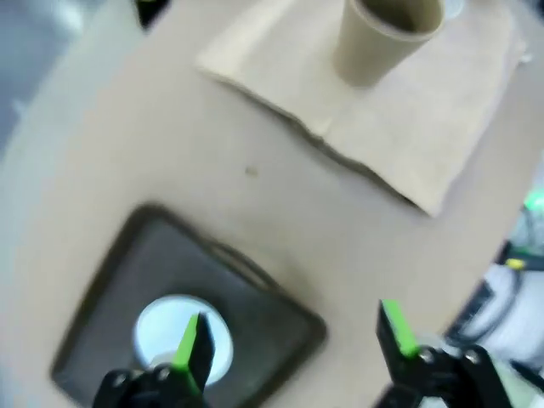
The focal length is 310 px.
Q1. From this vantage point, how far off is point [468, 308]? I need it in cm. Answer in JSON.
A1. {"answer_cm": 51.0}

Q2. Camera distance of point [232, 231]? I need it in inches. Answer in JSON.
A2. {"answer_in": 14.6}

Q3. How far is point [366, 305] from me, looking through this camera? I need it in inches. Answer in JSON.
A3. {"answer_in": 14.8}

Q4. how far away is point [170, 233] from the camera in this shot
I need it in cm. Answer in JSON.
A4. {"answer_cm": 36.9}

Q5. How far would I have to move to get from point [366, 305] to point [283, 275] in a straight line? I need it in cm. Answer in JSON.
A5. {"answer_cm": 11.8}

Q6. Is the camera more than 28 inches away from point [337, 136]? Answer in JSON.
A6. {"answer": false}

